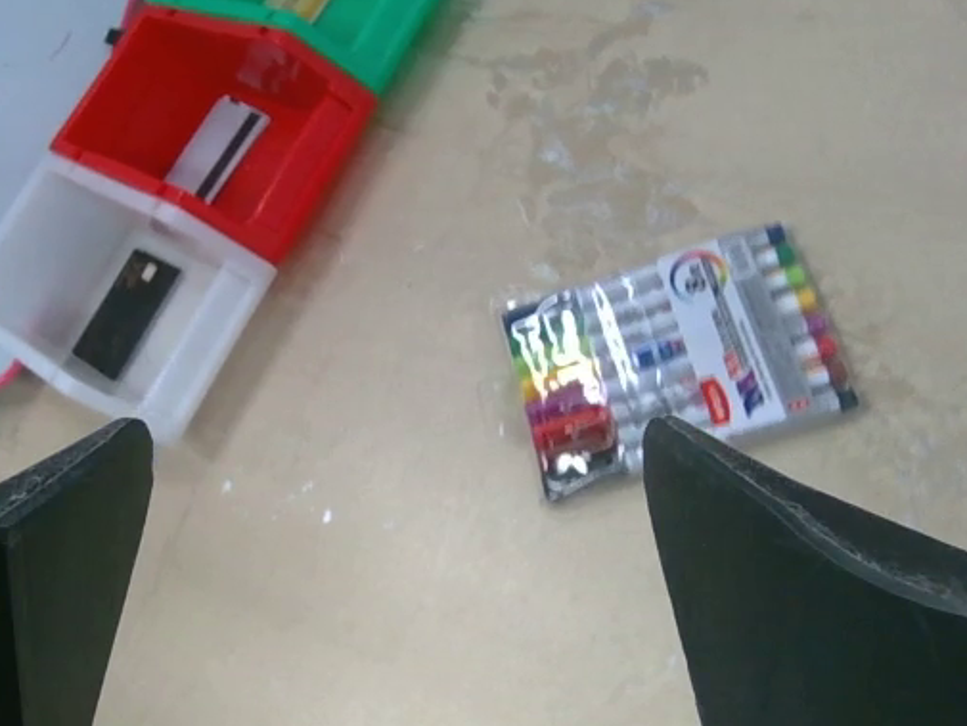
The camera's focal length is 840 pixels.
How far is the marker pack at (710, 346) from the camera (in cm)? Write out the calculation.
True span ≈ 14.2 cm
Edge pixels: (523, 402), (825, 313)
Apparent span = √((825 − 523)² + (402 − 313)²) = 315 px
Depth = focal length × true span / apparent span = 840 × 14.2 / 315 = 37.9 cm
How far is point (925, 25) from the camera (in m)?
0.40
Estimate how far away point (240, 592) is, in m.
0.45
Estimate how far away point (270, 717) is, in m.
0.42
